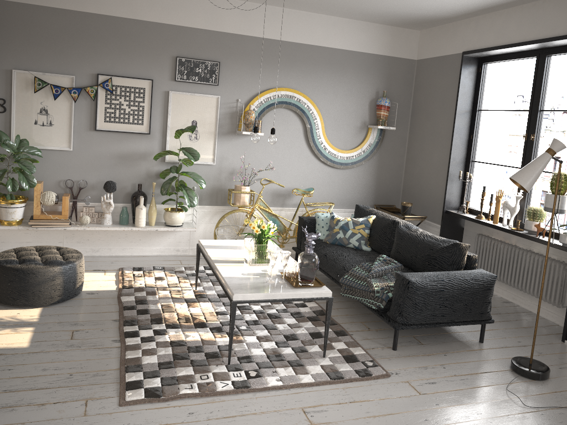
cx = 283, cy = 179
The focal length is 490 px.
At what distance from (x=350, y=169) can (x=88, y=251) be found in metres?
3.31

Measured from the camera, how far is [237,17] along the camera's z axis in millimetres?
5647

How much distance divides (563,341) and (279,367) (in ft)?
8.46

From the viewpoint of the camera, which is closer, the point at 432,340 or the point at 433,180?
the point at 432,340

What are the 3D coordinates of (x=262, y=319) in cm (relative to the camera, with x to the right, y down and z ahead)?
(-17, 117, 406)

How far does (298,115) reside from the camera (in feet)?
19.8

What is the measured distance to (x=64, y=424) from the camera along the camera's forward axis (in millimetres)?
2539

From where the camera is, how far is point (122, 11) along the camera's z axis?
17.2 feet

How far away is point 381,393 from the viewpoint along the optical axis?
10.2ft

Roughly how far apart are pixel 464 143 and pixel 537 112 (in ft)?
3.29

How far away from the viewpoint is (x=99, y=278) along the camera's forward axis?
475 cm

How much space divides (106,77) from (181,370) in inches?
133

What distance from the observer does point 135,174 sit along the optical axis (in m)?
5.52

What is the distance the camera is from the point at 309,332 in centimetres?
389

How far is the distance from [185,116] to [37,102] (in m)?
1.52

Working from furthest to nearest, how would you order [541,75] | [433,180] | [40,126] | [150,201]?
[433,180], [150,201], [40,126], [541,75]

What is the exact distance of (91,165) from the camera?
5.35 metres

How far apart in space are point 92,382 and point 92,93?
3241mm

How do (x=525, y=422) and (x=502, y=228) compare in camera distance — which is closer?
(x=525, y=422)

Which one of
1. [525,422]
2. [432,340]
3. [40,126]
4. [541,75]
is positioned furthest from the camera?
[40,126]

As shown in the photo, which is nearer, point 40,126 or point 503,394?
point 503,394

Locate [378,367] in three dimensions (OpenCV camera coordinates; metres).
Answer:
(0.66, 1.31, 3.40)

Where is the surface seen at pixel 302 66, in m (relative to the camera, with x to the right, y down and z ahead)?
(0.23, -1.37, 5.98)
